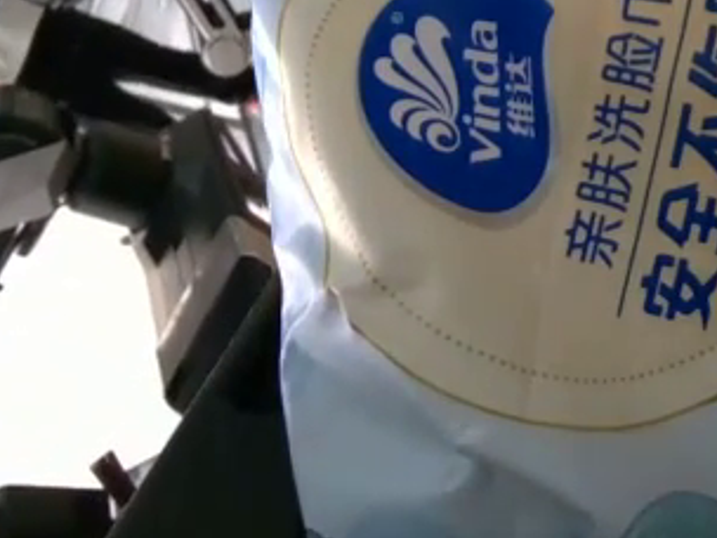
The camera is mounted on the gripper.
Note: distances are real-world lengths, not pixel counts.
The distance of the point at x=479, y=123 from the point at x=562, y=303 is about 18 mm.
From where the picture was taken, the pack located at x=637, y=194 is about 64 mm away.
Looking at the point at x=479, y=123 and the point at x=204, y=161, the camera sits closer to the point at x=479, y=123.
